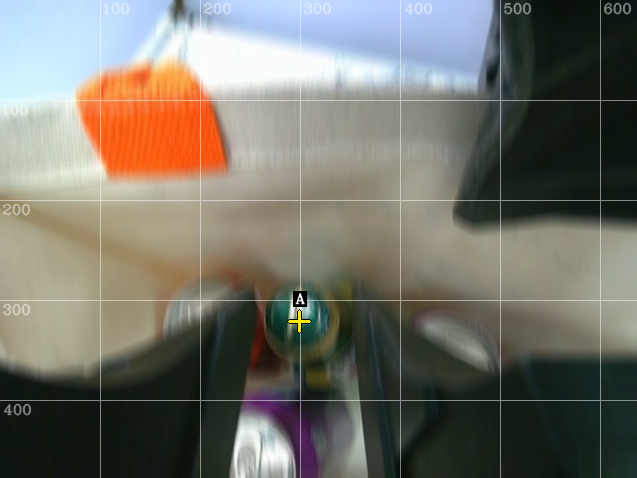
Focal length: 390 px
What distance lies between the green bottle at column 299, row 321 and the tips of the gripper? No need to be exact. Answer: 1 centimeter
